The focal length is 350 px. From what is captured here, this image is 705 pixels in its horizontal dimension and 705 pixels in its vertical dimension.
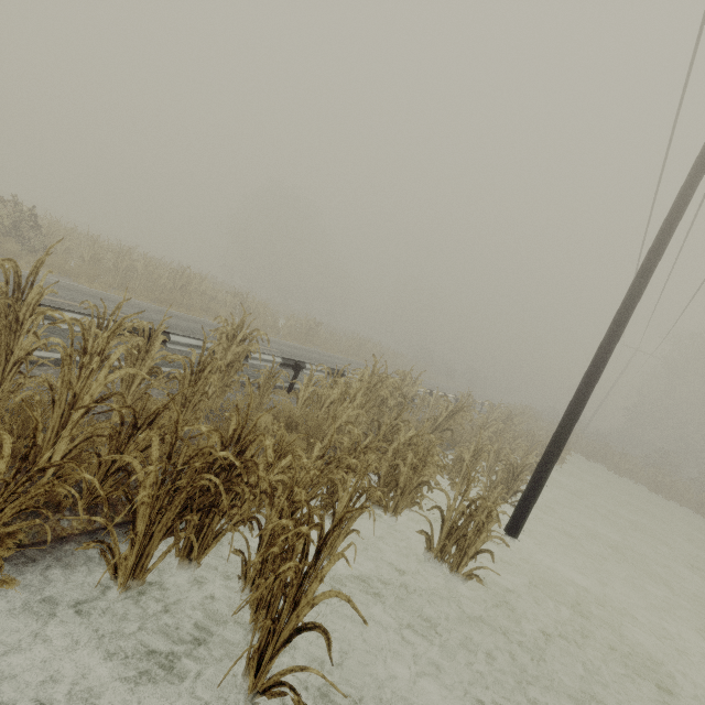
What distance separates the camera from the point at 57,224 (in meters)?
16.3

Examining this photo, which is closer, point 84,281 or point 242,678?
point 242,678

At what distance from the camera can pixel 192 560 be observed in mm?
3508

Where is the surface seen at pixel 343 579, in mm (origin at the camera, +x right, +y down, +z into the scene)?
(-120, 2919, 4523)

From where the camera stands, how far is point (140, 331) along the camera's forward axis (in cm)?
495

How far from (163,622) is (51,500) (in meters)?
1.51

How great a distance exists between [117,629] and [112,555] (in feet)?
1.89

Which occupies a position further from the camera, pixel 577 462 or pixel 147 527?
pixel 577 462

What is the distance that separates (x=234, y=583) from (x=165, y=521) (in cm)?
133

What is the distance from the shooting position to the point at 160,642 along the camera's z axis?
2926 mm

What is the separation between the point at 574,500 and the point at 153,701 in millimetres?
17218

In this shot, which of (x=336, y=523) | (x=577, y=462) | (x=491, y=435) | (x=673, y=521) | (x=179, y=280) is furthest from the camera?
(x=577, y=462)

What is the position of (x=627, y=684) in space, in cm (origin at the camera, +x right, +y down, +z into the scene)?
(387, 467, 496)

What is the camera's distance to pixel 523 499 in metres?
7.16

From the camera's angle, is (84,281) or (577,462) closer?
(84,281)

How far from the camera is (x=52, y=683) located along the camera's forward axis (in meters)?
2.40

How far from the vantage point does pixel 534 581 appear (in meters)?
6.73

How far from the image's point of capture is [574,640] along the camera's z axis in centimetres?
542

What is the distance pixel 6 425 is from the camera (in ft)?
10.5

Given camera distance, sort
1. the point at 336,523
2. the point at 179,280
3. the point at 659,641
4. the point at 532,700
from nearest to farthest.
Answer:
the point at 336,523 < the point at 532,700 < the point at 659,641 < the point at 179,280

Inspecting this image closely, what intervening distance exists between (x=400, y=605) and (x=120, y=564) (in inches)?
134

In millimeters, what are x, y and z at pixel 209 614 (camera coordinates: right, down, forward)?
(-1351, 2477, 3338)
